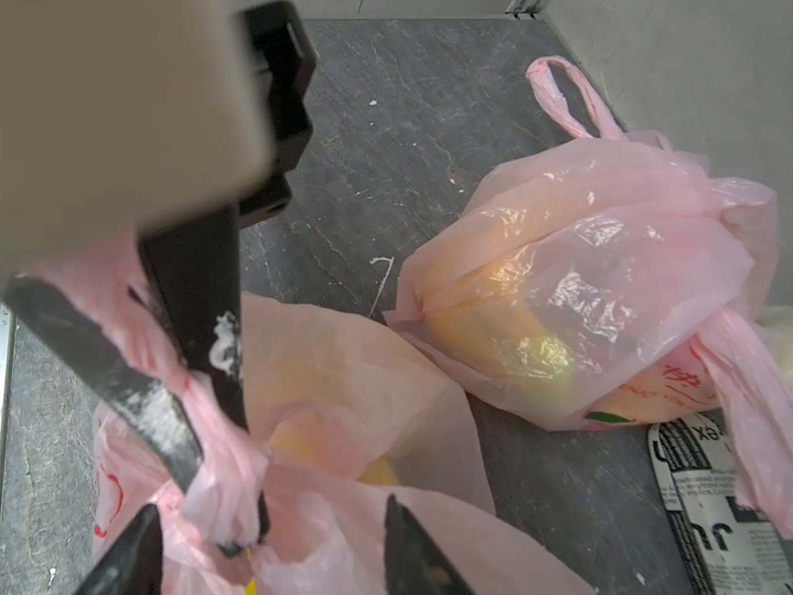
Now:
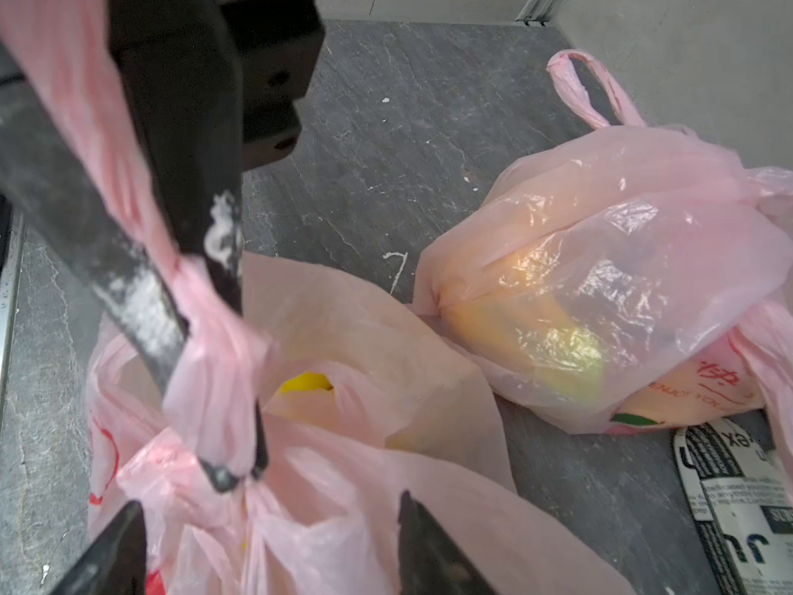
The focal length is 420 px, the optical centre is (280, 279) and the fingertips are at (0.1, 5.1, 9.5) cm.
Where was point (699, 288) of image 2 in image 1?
[660, 299]
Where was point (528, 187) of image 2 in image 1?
[502, 200]
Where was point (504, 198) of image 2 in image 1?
[481, 210]
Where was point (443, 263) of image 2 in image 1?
[424, 272]
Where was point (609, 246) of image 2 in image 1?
[577, 259]
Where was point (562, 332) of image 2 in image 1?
[533, 341]
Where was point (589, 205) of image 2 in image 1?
[559, 218]
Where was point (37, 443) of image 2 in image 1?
[41, 454]
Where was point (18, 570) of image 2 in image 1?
[27, 574]
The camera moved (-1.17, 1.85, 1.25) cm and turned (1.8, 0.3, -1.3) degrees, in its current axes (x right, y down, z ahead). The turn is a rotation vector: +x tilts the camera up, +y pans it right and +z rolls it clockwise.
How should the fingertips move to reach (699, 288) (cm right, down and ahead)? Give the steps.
Match in image 1: (660, 299)
Lens distortion: small
Without the rotation = (660, 299) rotated by (-1.8, -0.3, 1.3) degrees = (656, 321)
Disparity in x = 656 − 699 = -43 px
Pixels from centre = 656 − 280 = 376 px
Depth = (focal length × move right − pixels from centre × move ahead) / disparity = (420 × (-1.17) − 376 × 1.25) / (-43) = (-491.4 − 470) / (-43) = -961.4 / (-43) = 22.4 cm
Right of the camera ≈ 22.5 cm
Down from the camera ≈ 0.4 cm
Offset = (right, down, depth) − fingertips = (22.5, 0.4, 22.4) − (0.1, 5.1, 9.5) = (22.4, -4.7, 12.9) cm
Would closing now pinch that exact spot? no
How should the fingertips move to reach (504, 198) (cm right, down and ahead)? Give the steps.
Match in image 1: (481, 210)
Lens distortion: small
Without the rotation = (481, 210) rotated by (-1.8, -0.3, 1.3) degrees = (479, 228)
Disparity in y = 228 − 198 = 30 px
Pixels from centre = 228 − 279 = -51 px
Depth = (focal length × move down − pixels from centre × move ahead) / disparity = (420 × 1.85 − (-51) × 1.25) / 30 = (777 − (-63.75)) / 30 = 840.75 / 30 = 28.0 cm
Right of the camera ≈ 15.0 cm
Down from the camera ≈ -5.1 cm
Offset = (right, down, depth) − fingertips = (15.0, -5.1, 28.0) − (0.1, 5.1, 9.5) = (14.9, -10.2, 18.5) cm
Would closing now pinch that exact spot? no
